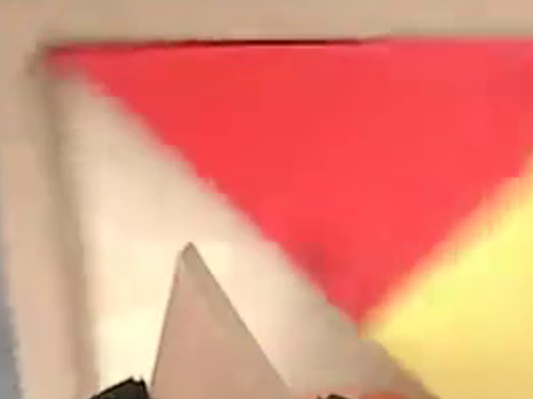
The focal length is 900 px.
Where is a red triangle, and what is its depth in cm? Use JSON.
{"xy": [352, 148], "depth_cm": 14.7}
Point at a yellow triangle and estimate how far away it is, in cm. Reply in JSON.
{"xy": [517, 323], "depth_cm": 16.2}
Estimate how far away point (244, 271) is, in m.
0.16
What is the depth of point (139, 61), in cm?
14.0
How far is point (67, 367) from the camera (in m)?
0.17
